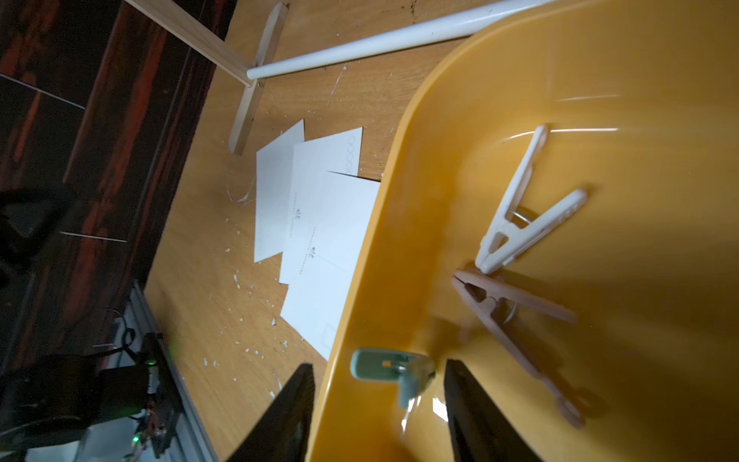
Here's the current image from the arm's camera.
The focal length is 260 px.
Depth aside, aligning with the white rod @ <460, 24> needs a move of 2.3 in to the right and 5.0 in up.
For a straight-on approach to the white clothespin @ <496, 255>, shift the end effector 2.5 in to the right and 0.6 in up.
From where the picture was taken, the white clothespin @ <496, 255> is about 5.5 in away.
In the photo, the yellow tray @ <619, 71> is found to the right of the gripper.
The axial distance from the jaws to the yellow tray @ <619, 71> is 2.5 in.
